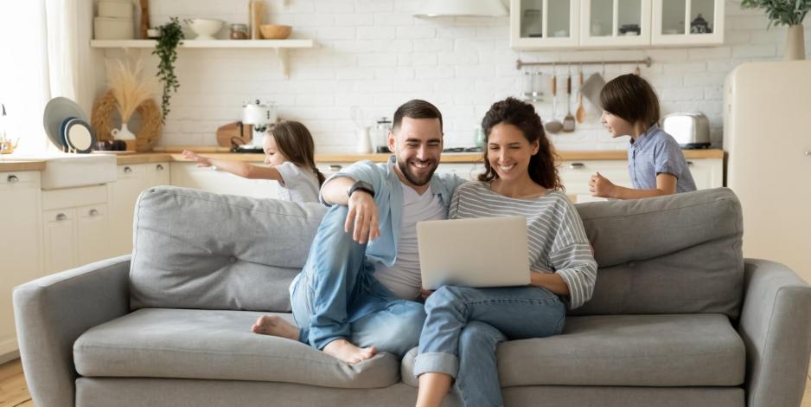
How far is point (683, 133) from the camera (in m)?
5.367
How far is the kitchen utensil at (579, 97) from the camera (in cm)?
580.9
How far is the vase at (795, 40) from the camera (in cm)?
521.9
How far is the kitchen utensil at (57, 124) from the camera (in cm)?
499.6
